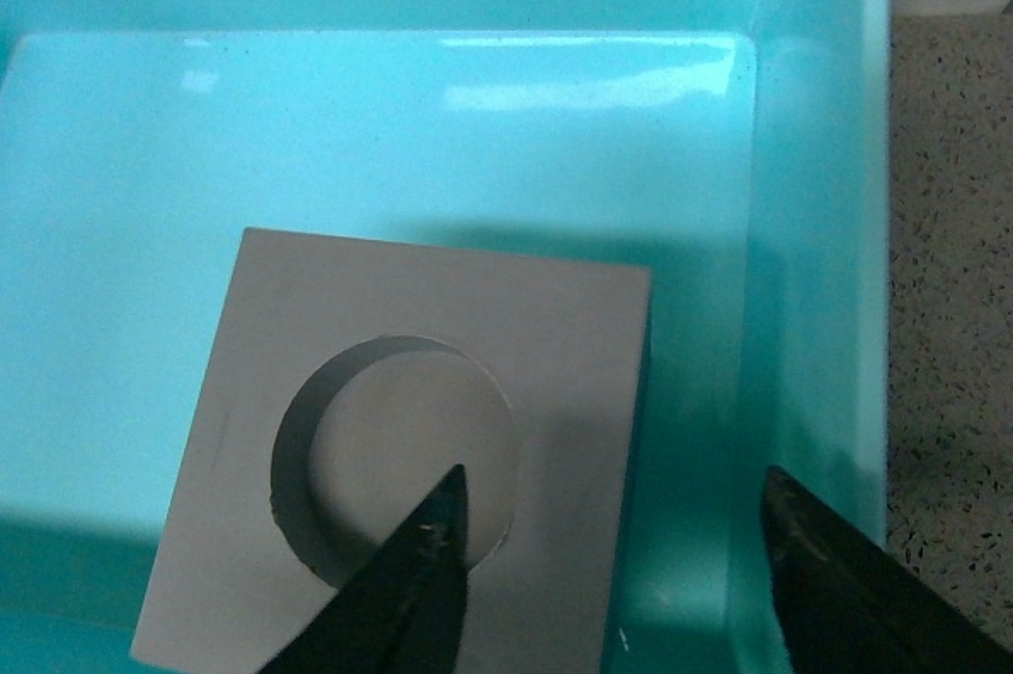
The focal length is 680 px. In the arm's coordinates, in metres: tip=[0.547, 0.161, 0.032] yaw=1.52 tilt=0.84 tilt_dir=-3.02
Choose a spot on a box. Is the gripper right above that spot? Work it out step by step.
Box: at (652, 92)
Where the gripper would land: (613, 492)
Gap right in the picture ≈ 0.009 m
Gap up in the picture ≈ 0.137 m
Picture right, in the arm's axes = (cos(yaw), sin(yaw)) = (cos(1.52), sin(1.52)) = (0.051, 0.999)
Picture up, in the arm's axes = (-sin(yaw), cos(yaw)) = (-0.999, 0.051)
Move = gap right × picture right + gap up × picture up = 0.009 × (0.051, 0.999) + 0.137 × (-0.999, 0.051) = (-0.136, 0.016) m
New position = tip + move = (0.547, 0.161) + (-0.136, 0.016) = (0.411, 0.177) m
Distance to move = √((-0.136)² + 0.016²) = 0.137 m
Lined up (within 0.02 m)? 0.137 ≥ 0.02, so no
